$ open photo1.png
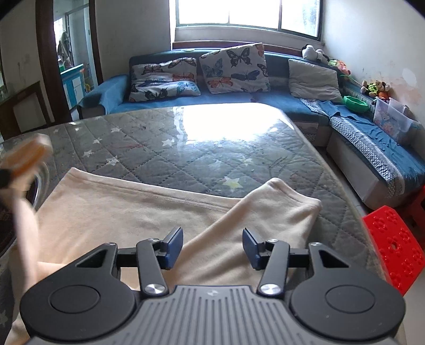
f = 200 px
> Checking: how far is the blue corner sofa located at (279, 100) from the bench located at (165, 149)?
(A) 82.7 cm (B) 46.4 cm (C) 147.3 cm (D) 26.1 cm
C
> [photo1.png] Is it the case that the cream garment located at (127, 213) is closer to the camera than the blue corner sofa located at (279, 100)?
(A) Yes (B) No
A
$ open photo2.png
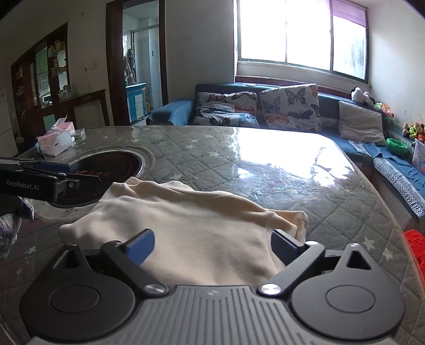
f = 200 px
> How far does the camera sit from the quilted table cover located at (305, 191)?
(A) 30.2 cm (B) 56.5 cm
A
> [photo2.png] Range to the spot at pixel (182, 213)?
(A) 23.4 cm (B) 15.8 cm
A
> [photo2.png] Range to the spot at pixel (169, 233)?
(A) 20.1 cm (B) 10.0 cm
A
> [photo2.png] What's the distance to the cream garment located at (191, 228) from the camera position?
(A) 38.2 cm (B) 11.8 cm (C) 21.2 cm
C
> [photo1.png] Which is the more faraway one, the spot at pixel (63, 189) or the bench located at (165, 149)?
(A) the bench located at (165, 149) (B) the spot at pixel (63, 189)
A
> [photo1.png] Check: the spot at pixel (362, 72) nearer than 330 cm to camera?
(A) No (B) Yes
B
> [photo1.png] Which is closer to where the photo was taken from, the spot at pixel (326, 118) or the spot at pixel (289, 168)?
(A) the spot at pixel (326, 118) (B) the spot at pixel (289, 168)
B
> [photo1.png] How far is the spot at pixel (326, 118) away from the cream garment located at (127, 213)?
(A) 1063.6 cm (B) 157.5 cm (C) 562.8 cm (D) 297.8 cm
B
